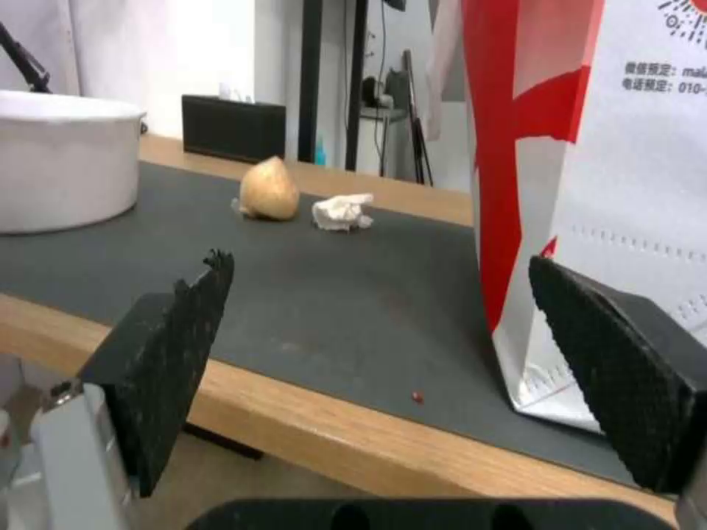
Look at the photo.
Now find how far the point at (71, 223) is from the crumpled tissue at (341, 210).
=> About 31 centimeters
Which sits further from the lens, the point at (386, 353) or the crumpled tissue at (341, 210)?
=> The crumpled tissue at (341, 210)
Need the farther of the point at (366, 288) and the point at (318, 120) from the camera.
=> The point at (318, 120)
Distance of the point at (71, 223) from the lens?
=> About 39 centimeters
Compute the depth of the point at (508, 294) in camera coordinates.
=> About 24 centimeters
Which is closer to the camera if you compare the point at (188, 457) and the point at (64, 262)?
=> The point at (64, 262)
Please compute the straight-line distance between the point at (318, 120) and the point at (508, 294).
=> About 117 centimeters
